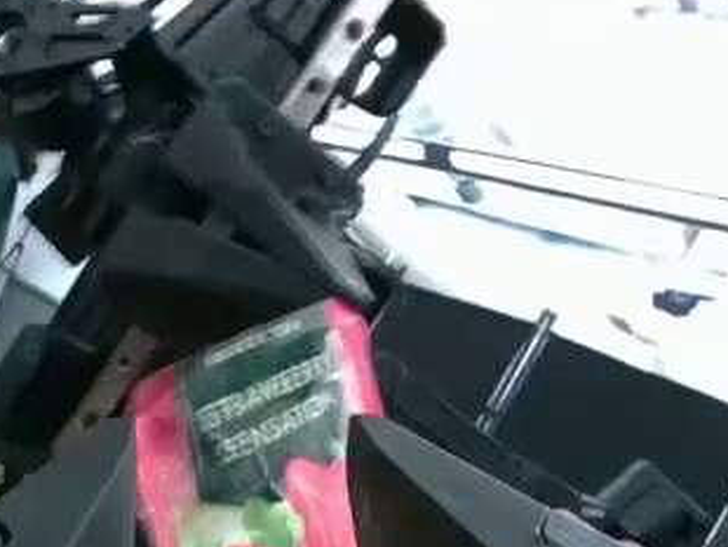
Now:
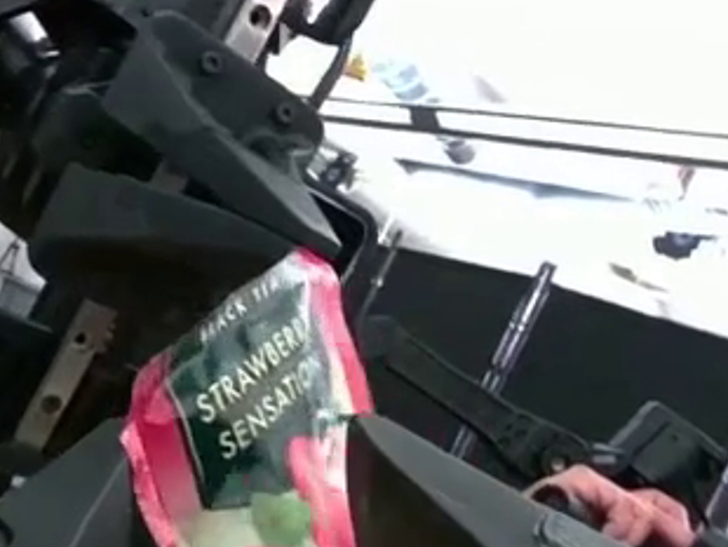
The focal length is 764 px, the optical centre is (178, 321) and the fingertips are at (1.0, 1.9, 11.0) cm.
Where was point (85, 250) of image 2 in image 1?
[140, 282]
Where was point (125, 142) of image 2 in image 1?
[184, 188]
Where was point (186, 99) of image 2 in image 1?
[244, 159]
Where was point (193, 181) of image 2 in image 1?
[242, 230]
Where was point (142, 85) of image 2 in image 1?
[205, 142]
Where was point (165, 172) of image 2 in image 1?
[217, 219]
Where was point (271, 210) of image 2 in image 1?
[313, 262]
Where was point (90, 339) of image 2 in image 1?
[132, 362]
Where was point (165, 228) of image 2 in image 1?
[216, 271]
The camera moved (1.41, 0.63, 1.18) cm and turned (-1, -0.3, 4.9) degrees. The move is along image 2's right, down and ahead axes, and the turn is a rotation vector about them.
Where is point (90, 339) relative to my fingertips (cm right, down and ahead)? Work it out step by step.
Same point in image 1: (132, 362)
Lens distortion: small
Corrected for the turn = (132, 362) rotated by (1, 0.3, -4.9) degrees = (139, 352)
Parallax in x = 139 - 90 = 49 px
Pixels from centre = 139 - 178 = -39 px
Depth = (focal length * move right - pixels from centre * move ahead) / parallax = (764 * 1.41 - (-39) * 1.18) / 49 = (1077.24 - (-46.02)) / 49 = 1123.26 / 49 = 22.9 cm
Right of the camera = (x - centre x) * depth / focal length = (90 - 178) * 22.9 / 764 = -2.6 cm
Down from the camera = (y - centre y) * depth / focal length = (339 - 321) * 22.9 / 764 = 0.5 cm
From the fingertips = (right, down, depth) - fingertips = (-2.6, 0.5, 22.9) - (1.0, 1.9, 11.0) = (-3.6, -1.4, 11.9) cm
Between the fingers? no
